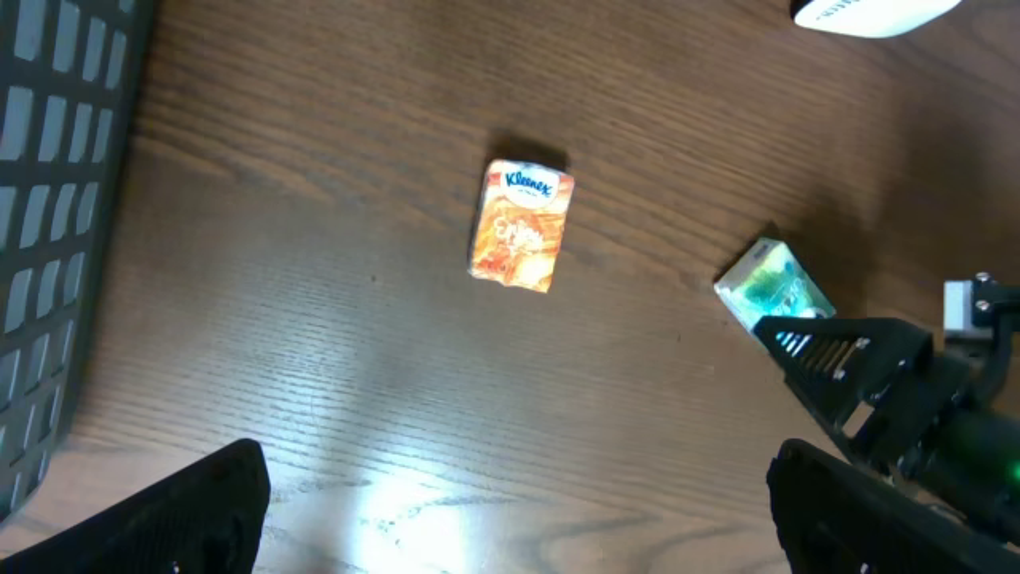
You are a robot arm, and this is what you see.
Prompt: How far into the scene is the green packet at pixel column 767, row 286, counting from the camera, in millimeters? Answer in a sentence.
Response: The green packet at pixel column 767, row 286 sits 354 millimeters from the camera.

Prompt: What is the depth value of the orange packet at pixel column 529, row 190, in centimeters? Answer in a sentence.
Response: In camera coordinates, the orange packet at pixel column 529, row 190 has a depth of 31.1 centimeters.

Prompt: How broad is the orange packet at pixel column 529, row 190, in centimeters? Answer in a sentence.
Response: Side to side, the width of the orange packet at pixel column 529, row 190 is about 5.2 centimeters.

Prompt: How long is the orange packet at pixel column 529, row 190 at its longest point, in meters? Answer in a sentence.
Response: Judging from the image, the orange packet at pixel column 529, row 190 is about 0.075 meters long.

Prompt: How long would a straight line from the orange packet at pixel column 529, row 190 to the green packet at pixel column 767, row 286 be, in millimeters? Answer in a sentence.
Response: Going straight from the orange packet at pixel column 529, row 190 to the green packet at pixel column 767, row 286 covers 179 millimeters.

